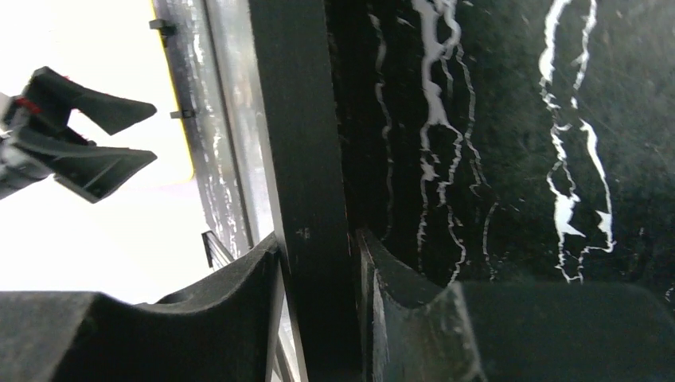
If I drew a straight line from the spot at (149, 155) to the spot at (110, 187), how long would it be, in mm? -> about 57 mm
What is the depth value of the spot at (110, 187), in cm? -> about 38.4 cm
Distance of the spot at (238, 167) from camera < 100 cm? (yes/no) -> yes
